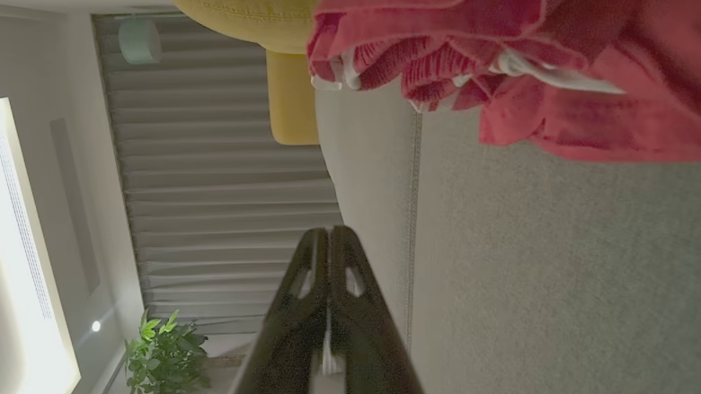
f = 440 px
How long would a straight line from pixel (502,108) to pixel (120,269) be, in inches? Approximately 179.5 inches.
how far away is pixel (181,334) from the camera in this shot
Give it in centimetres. Approximately 361.1 centimetres.
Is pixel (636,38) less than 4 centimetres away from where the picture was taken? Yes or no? No.
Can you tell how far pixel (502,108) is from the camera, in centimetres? Approximately 19.8 centimetres.
